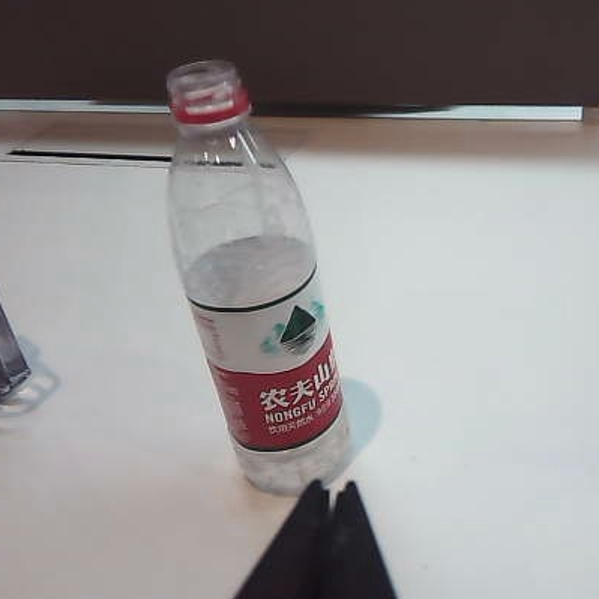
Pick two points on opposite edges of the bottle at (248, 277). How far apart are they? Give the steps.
Real size ≈ 5.9 cm
Opposite edges: (187, 293), (315, 260)
Size in the image = √((315 - 187)² + (293 - 260)²) = 132 px
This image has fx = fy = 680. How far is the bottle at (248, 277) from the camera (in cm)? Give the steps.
Distance from the camera = focal length · real size / size in the image = 680 · 5.9 / 132 = 30.4 cm
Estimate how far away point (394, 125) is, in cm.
80.5
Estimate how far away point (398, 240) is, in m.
0.582
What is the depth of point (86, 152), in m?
0.826
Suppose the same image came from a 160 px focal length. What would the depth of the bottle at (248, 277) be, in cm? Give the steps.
Distance from the camera = focal length · real size / size in the image = 160 · 5.9 / 132 = 7.2 cm
